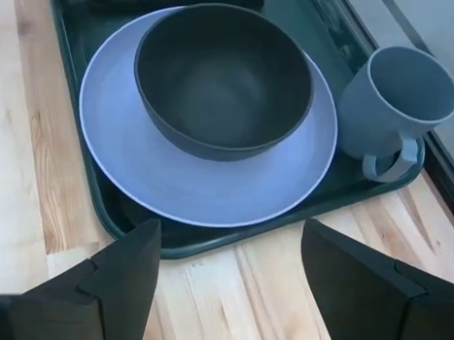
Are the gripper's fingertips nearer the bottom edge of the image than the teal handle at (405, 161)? yes
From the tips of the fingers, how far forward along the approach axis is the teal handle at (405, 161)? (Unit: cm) approx. 15.2 centimeters
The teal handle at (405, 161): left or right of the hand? right
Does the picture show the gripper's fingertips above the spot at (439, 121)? no
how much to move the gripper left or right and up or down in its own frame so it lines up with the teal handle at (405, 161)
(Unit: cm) right by 15.9 centimeters; down by 2.3 centimeters
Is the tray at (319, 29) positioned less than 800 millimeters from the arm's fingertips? yes
